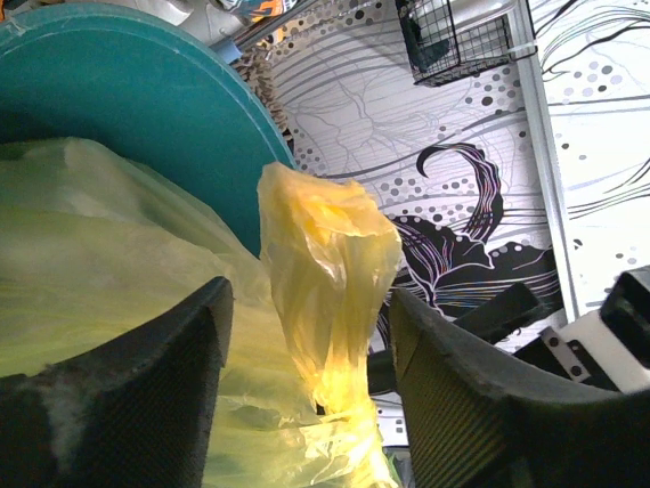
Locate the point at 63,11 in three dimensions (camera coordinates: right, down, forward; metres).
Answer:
(-0.110, -0.097, 0.182)

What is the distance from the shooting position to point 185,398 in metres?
0.098

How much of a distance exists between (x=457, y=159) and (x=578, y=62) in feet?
0.723

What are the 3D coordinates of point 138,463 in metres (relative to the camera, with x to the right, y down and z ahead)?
(-0.031, 0.037, 0.073)

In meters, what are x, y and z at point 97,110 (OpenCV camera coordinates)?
(-0.149, -0.088, 0.285)

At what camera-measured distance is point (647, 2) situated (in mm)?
583

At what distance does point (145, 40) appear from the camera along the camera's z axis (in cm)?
23.0

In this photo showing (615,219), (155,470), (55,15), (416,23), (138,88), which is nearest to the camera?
(155,470)

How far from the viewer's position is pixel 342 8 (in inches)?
30.80

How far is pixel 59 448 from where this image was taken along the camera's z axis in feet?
0.182

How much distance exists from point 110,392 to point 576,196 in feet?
2.482

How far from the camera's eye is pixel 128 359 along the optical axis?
8.0cm

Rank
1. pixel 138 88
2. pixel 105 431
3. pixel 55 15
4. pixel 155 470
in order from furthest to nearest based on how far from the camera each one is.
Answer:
pixel 138 88, pixel 55 15, pixel 155 470, pixel 105 431

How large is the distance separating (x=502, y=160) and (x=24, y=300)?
28.08 inches

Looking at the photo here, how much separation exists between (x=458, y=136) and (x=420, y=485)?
72.8 centimetres

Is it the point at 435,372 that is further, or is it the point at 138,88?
the point at 138,88

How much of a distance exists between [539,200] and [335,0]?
493 mm

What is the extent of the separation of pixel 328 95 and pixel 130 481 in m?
0.827

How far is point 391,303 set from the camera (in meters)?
0.142

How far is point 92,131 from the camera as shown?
304mm

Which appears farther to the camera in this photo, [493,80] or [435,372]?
[493,80]

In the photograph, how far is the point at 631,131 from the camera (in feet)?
2.076

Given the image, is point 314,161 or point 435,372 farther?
point 314,161
